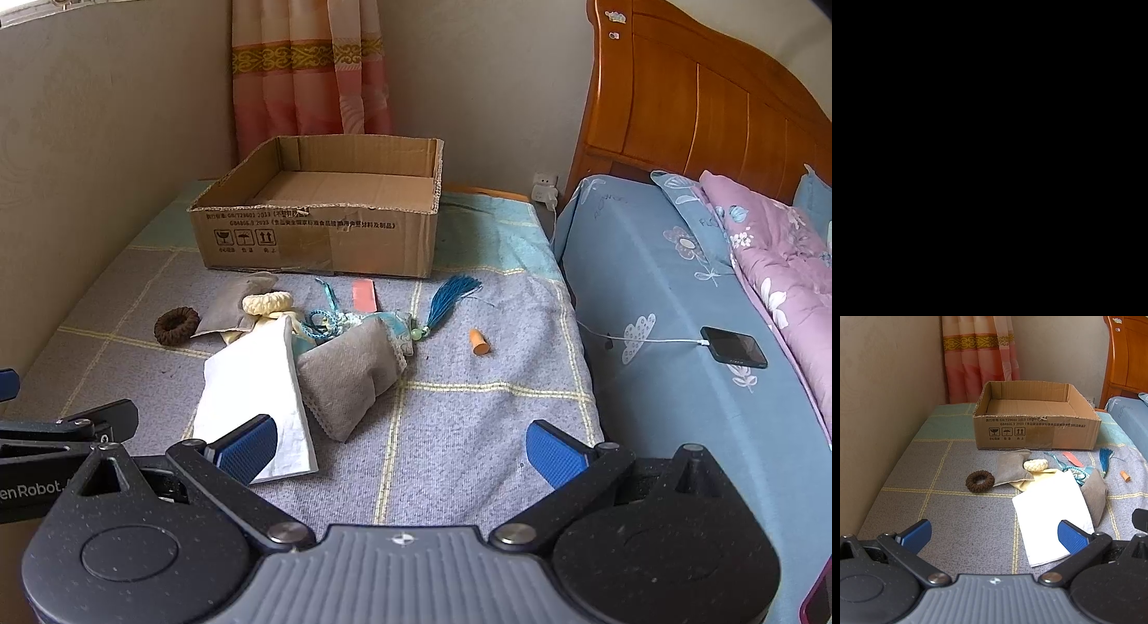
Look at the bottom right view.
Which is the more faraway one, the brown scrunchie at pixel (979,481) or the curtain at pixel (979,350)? The curtain.
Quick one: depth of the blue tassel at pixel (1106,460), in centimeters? 34.7 cm.
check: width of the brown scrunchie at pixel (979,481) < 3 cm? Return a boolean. False
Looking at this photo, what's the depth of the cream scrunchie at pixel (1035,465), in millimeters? 300 mm.
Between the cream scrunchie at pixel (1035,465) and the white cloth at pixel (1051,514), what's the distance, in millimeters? 87 mm.
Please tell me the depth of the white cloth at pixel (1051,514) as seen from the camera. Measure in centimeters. 24.5 cm.
